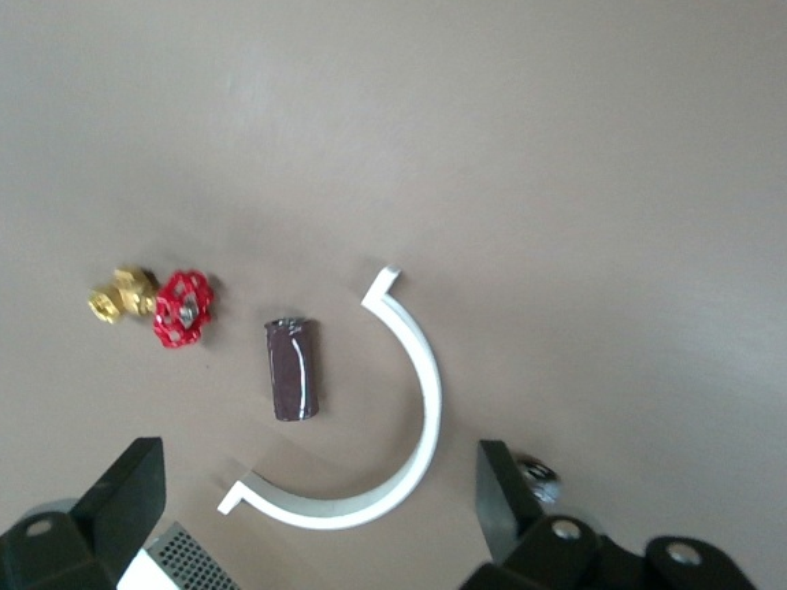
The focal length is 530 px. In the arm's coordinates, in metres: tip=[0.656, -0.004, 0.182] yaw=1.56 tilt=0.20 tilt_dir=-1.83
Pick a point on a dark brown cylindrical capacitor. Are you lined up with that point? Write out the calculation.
Dark brown cylindrical capacitor: at (289, 342)
Going straight down, the gripper lands at: (391, 351)
Offset right in the image ≈ -0.061 m
Offset up in the image ≈ 0.009 m
Image right, in the arm's axes = (cos(yaw), sin(yaw)) = (cos(1.56), sin(1.56)) = (0.011, 1.000)
Image up, in the arm's axes = (-sin(yaw), cos(yaw)) = (-1.000, 0.011)
Move = offset right * image right + offset up * image up = -0.061 * (0.011, 1.000) + 0.009 * (-1.000, 0.011) = (-0.010, -0.061) m
New position = tip + move = (0.656, -0.004) + (-0.010, -0.061) = (0.646, -0.065) m
Length of the move = sqrt((-0.010)^2 + (-0.061)^2) = 0.062 m
Lined up (within 0.02 m)? 0.062 >= 0.02, so no
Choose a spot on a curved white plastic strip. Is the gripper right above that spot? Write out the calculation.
Curved white plastic strip: at (299, 511)
Going straight down, the gripper lands at: (391, 351)
Offset right in the image ≈ -0.060 m
Offset up in the image ≈ -0.104 m
Image right, in the arm's axes = (cos(yaw), sin(yaw)) = (cos(1.56), sin(1.56)) = (0.011, 1.000)
Image up, in the arm's axes = (-sin(yaw), cos(yaw)) = (-1.000, 0.011)
Move = offset right * image right + offset up * image up = -0.060 * (0.011, 1.000) + (-0.104) * (-1.000, 0.011) = (0.103, -0.061) m
New position = tip + move = (0.656, -0.004) + (0.103, -0.061) = (0.759, -0.065) m
Length of the move = sqrt(0.103^2 + (-0.061)^2) = 0.120 m
Lined up (within 0.02 m)? 0.120 >= 0.02, so no
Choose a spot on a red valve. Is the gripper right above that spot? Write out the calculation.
Red valve: at (186, 296)
Going straight down, the gripper lands at: (391, 351)
Offset right in the image ≈ -0.123 m
Offset up in the image ≈ 0.040 m
Image right, in the arm's axes = (cos(yaw), sin(yaw)) = (cos(1.56), sin(1.56)) = (0.011, 1.000)
Image up, in the arm's axes = (-sin(yaw), cos(yaw)) = (-1.000, 0.011)
Move = offset right * image right + offset up * image up = -0.123 * (0.011, 1.000) + 0.040 * (-1.000, 0.011) = (-0.041, -0.123) m
New position = tip + move = (0.656, -0.004) + (-0.041, -0.123) = (0.615, -0.127) m
Length of the move = sqrt((-0.041)^2 + (-0.123)^2) = 0.130 m
Lined up (within 0.02 m)? 0.130 >= 0.02, so no
